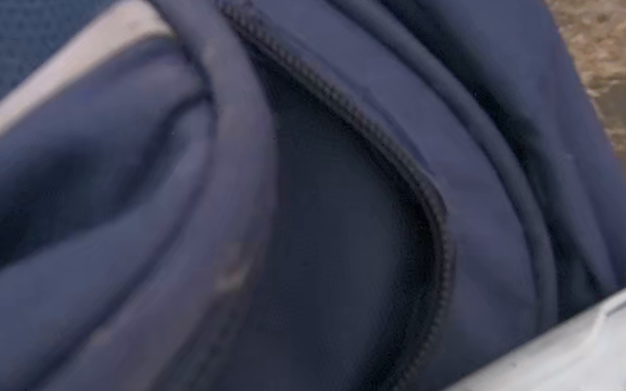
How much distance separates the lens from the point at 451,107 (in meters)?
0.114

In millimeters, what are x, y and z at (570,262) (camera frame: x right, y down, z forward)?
(58, 14, 115)

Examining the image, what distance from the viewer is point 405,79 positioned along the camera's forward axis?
0.364 feet

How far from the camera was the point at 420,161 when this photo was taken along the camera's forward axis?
10.5 centimetres

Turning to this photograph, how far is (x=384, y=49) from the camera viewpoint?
112 mm

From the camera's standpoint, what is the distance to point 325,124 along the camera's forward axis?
0.347 feet

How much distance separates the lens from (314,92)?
0.101 m

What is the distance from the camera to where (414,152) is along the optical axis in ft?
0.340

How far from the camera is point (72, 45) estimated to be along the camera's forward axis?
86mm

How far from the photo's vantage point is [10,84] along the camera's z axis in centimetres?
8.5
